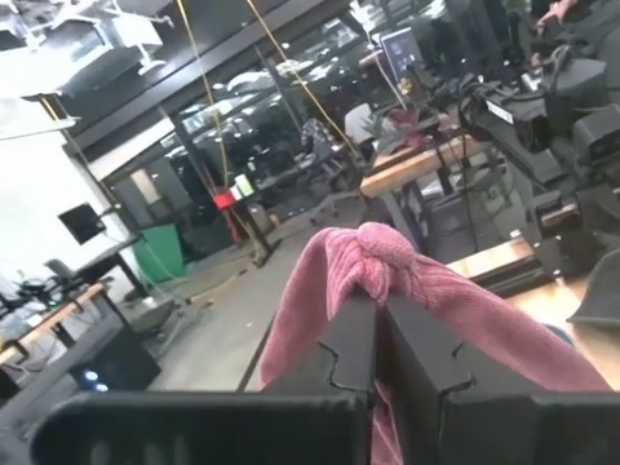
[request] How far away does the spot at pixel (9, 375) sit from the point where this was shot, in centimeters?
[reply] It's about 293.7 cm away.
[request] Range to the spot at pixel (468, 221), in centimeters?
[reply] 267.0 cm, roughly.
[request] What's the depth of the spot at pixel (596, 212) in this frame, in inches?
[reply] Estimated at 16.3 in.
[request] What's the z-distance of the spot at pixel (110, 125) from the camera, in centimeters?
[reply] I'd say 510.1 cm.
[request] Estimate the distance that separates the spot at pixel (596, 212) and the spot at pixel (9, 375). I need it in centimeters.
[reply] Somewhere around 356.1 cm.
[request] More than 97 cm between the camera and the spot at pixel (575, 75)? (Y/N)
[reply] N
